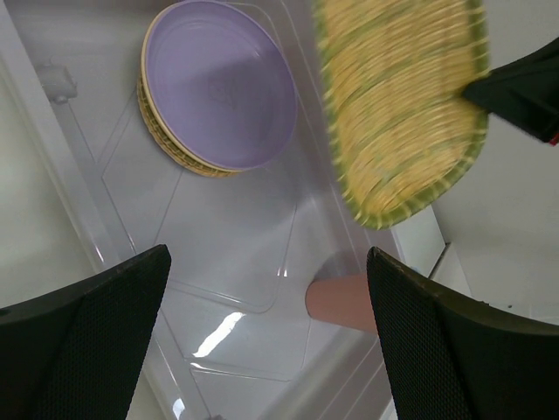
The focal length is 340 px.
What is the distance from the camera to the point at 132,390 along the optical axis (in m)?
0.113

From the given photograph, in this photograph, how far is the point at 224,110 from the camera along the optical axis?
0.413m

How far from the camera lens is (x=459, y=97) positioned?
29.9 cm

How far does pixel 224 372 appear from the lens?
0.406 meters

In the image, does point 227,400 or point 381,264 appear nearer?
point 381,264

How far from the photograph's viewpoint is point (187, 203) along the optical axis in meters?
0.408

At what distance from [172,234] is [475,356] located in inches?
14.23

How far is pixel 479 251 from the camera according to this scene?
89.9 centimetres

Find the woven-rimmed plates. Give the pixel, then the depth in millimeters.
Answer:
(166, 140), 365 millimeters

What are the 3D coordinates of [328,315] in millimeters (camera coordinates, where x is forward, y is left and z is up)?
(489, -70, -146)

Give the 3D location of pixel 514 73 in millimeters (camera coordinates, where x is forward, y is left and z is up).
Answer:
(284, -197, 116)

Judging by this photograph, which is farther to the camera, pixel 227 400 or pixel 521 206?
pixel 521 206

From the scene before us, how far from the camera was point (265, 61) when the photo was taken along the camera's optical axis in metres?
0.445

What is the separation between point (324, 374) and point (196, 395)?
21.0 cm

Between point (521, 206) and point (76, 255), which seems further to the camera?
point (521, 206)

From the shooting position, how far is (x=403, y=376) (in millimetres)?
102

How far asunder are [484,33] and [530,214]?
681mm

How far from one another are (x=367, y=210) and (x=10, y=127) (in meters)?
0.323
